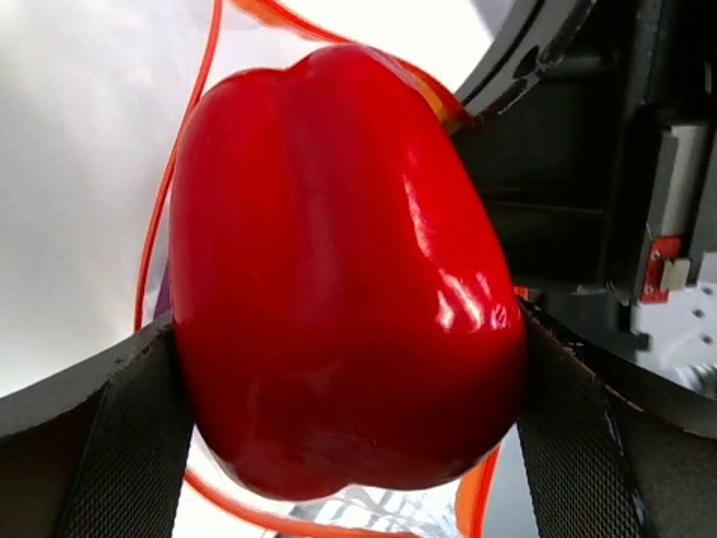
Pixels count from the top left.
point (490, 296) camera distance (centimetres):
10.5
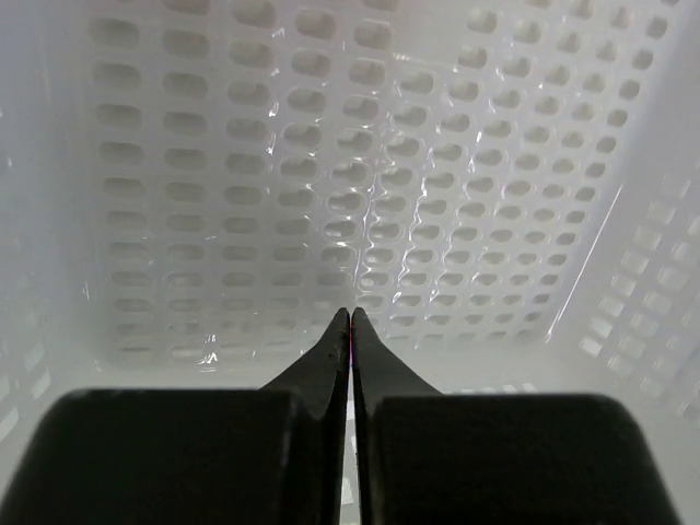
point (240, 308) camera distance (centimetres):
16.0
